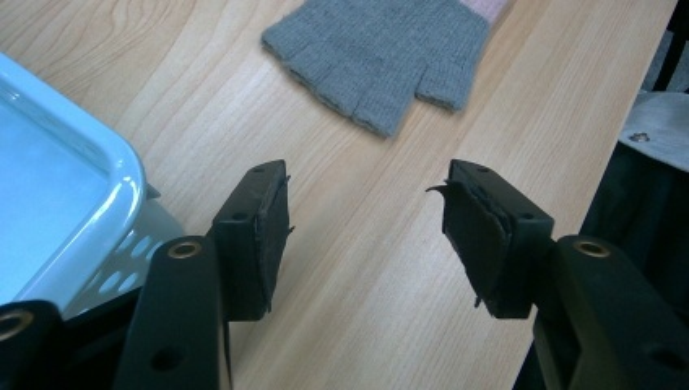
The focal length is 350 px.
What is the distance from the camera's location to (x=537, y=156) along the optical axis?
0.685ft

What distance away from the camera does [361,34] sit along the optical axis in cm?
21.1

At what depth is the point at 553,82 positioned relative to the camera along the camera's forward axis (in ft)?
0.745

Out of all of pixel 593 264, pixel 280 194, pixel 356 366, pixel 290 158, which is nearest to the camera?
pixel 593 264

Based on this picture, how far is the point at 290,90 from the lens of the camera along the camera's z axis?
0.641ft

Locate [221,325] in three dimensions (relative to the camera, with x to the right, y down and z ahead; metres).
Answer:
(-0.020, 0.021, 0.057)

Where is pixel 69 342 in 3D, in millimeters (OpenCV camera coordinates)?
(-49, 26, 62)

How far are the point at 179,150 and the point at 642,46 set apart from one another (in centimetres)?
31.5

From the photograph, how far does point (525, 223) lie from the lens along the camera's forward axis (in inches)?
2.95

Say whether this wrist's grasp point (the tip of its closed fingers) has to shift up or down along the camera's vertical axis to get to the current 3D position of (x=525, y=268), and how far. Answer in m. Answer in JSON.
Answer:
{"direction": "down", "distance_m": 0.021}

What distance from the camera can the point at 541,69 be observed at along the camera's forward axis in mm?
228

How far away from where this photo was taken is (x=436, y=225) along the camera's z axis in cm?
18.6

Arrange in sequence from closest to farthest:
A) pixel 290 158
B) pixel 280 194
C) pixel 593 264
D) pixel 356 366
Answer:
1. pixel 593 264
2. pixel 280 194
3. pixel 356 366
4. pixel 290 158

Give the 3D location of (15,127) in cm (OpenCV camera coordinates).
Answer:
(-15.5, -3.2, 16.5)

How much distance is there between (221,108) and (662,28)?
316mm

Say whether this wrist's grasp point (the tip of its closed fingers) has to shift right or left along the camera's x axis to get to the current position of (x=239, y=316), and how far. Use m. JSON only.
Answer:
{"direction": "left", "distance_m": 0.029}

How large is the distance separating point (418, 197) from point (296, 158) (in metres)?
0.068

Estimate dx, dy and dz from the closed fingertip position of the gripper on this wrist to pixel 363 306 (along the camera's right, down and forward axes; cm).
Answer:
(0.4, 5.8, 6.1)

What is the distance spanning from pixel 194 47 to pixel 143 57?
1.04 inches

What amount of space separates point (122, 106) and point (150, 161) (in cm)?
3.4

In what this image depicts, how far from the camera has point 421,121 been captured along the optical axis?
0.666 feet

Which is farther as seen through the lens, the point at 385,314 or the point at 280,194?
the point at 385,314

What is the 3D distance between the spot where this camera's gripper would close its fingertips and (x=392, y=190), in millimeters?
83

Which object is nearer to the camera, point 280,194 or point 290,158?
point 280,194

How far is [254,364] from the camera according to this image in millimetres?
154

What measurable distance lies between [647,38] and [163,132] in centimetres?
32.9

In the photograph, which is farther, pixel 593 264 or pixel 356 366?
pixel 356 366
